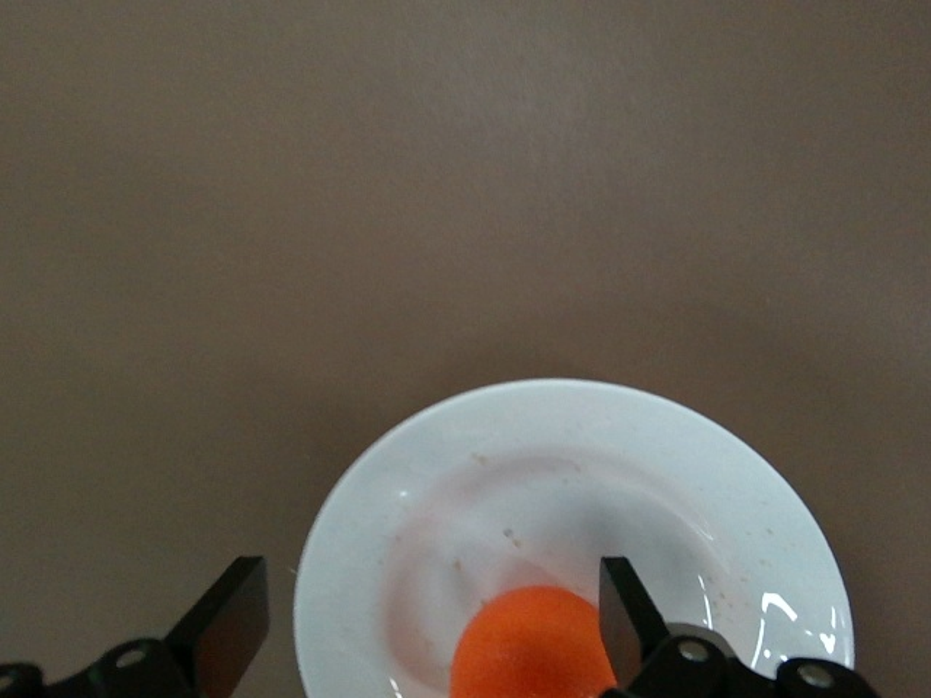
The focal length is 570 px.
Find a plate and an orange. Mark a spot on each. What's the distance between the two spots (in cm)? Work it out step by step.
Plate: at (505, 487), depth ≈ 24.3 cm
Orange: at (531, 646), depth ≈ 21.0 cm
Offset across the image ≈ 5.2 cm
Depth offset = 24.3 − 21.0 = 3.3 cm
Distance = √(offset across the image² + depth offset²) = √(5.2² + 3.3²) = 6.2 cm
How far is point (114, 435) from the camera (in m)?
0.28
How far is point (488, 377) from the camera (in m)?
0.25
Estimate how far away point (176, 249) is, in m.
0.26
